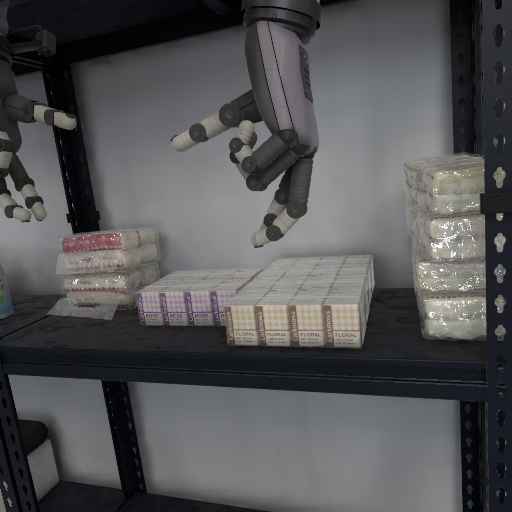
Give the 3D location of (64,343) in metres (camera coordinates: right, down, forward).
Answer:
(-0.346, 0.158, 0.803)

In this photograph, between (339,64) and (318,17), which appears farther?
(339,64)

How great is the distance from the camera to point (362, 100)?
2.897 feet

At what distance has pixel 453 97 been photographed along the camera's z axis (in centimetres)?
80.7

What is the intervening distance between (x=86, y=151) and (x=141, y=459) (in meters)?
0.864

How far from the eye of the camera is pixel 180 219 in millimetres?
1066

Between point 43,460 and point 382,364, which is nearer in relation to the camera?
point 382,364

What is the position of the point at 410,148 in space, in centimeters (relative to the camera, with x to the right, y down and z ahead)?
(30.4, -21.2, 87.5)

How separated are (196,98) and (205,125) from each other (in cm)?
63.1

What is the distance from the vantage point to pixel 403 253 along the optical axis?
3.026ft

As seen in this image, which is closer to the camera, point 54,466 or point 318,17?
point 318,17

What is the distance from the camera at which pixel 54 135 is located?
1.090 meters

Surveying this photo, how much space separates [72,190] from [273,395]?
699 mm

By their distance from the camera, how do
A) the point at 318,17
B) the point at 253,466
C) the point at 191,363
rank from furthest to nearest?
the point at 253,466 > the point at 191,363 > the point at 318,17

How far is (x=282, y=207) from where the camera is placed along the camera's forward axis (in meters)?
0.410

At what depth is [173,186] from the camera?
1053 mm

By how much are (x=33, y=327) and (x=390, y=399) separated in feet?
2.584

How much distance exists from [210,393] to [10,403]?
1.538 ft

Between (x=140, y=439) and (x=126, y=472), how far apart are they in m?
0.089

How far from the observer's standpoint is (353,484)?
1.076 metres

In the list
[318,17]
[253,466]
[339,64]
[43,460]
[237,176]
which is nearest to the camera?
[318,17]

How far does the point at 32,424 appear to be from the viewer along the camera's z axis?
127.2cm

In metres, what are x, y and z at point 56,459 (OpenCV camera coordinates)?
(-0.620, 0.632, 1.381)
